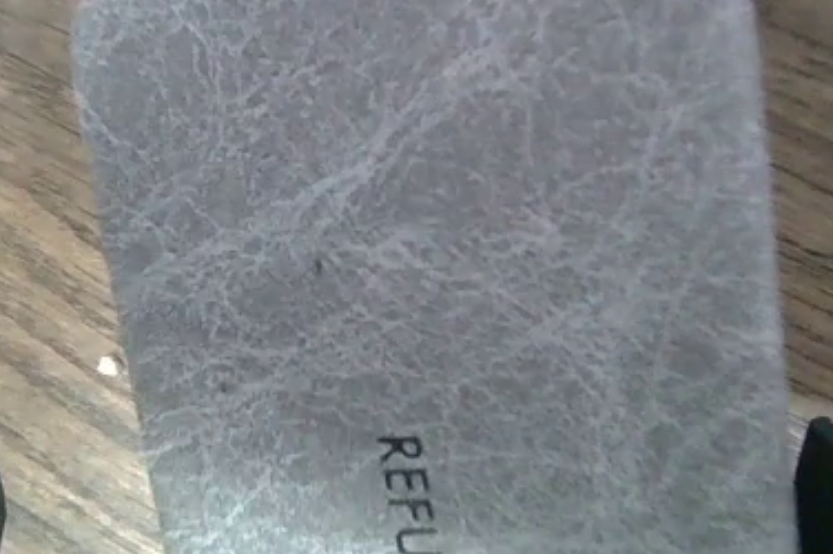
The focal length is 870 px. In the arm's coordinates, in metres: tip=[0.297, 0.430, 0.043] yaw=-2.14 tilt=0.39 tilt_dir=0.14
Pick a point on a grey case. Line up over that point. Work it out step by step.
Grey case: at (433, 167)
Spot straight below the gripper: (395, 473)
Gap right in the picture: about 0.007 m
Gap up in the picture: about 0.036 m
Picture right, in the arm's axes = (cos(yaw), sin(yaw)) = (cos(-2.14), sin(-2.14)) = (-0.539, -0.842)
Picture up, in the arm's axes = (-sin(yaw), cos(yaw)) = (0.842, -0.539)
Move = gap right * picture right + gap up * picture up = 0.007 * (-0.539, -0.842) + 0.036 * (0.842, -0.539) = (0.027, -0.025) m
Goal = tip + move = (0.297, 0.430) + (0.027, -0.025) = (0.324, 0.405) m
Distance to move = sqrt(0.027^2 + (-0.025)^2) = 0.037 m
Already lined up (within 0.02 m)? 0.037 >= 0.02, so no
